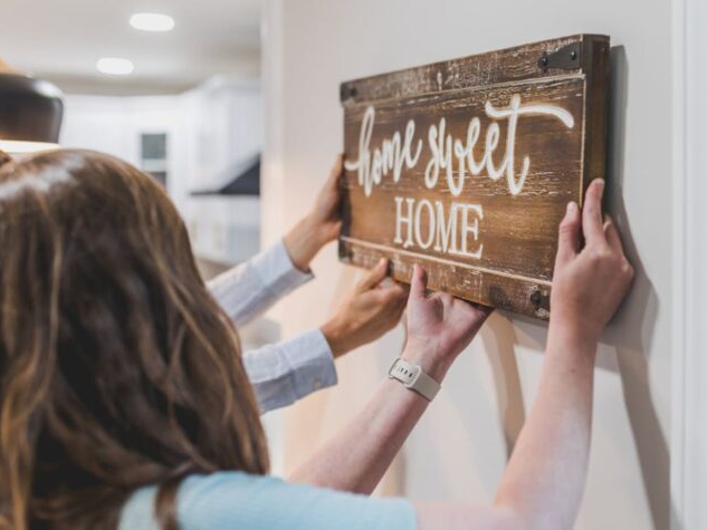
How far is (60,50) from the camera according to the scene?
393 centimetres

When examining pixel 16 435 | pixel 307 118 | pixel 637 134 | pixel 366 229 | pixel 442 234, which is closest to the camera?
pixel 16 435

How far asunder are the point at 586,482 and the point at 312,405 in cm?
82

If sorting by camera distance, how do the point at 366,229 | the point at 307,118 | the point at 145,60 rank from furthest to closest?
1. the point at 145,60
2. the point at 307,118
3. the point at 366,229

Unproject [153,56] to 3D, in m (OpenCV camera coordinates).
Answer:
(-1.00, -1.05, 4.08)

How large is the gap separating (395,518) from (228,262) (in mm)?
3752

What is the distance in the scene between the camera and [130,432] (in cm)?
62

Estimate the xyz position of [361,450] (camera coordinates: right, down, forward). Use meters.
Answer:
(0.01, 0.20, 0.89)

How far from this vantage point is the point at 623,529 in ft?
2.59

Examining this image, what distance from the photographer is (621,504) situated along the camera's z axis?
2.60 feet

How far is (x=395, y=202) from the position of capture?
1.10 m

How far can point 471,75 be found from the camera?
0.90 metres

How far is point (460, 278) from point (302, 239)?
48 cm

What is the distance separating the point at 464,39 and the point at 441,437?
0.54m

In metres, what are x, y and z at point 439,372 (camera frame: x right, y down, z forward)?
(0.10, 0.12, 0.93)

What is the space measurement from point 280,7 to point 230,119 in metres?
2.51

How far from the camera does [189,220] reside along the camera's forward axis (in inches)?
190

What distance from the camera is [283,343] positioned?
126 centimetres

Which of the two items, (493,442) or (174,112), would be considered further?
(174,112)

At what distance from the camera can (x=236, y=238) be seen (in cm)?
414

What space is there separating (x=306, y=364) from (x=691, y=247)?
2.21 feet

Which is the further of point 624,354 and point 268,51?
point 268,51

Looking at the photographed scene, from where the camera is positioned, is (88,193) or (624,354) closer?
(88,193)
